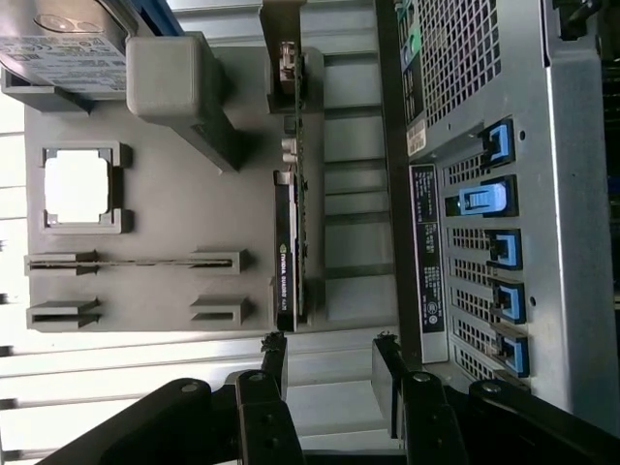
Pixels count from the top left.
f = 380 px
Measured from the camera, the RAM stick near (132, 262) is 25.5 cm away.
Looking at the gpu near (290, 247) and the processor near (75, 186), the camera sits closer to the gpu.
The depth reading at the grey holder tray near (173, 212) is 28.0 cm.
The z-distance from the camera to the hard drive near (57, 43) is 18.5 cm.
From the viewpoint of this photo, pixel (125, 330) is 28.0 cm away.
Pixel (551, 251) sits 12.3 cm from the camera.
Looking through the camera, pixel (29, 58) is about 20.2 cm away.
